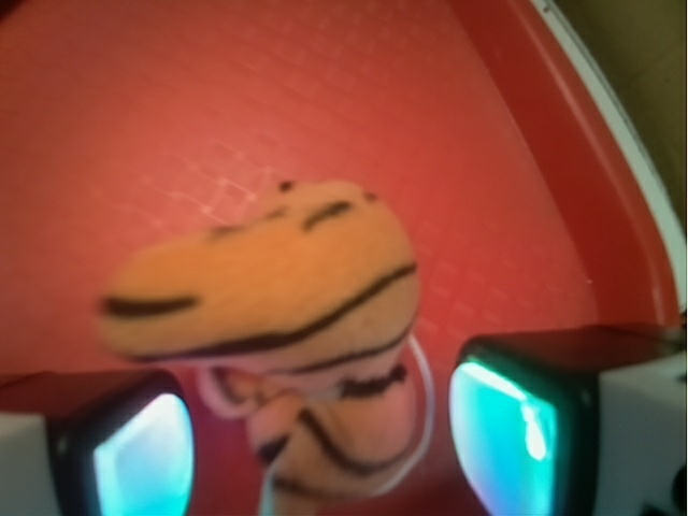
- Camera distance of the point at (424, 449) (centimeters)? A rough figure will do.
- 8 centimetres.
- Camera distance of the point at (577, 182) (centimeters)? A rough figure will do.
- 10 centimetres.
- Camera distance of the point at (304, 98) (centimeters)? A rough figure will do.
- 10 centimetres.
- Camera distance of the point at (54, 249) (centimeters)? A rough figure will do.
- 8 centimetres.
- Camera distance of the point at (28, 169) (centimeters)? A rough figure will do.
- 8 centimetres.
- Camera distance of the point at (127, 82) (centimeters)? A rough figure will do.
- 9 centimetres.
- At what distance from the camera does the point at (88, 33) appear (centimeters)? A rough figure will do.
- 10 centimetres.
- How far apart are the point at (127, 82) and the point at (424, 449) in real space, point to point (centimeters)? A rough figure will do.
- 12 centimetres.
